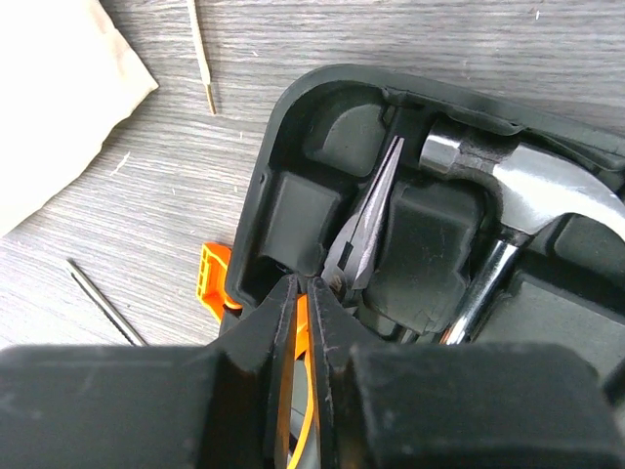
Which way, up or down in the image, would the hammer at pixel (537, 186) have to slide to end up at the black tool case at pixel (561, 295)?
Down.
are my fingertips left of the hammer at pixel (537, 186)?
Yes.
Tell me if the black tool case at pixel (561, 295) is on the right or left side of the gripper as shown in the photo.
Right.
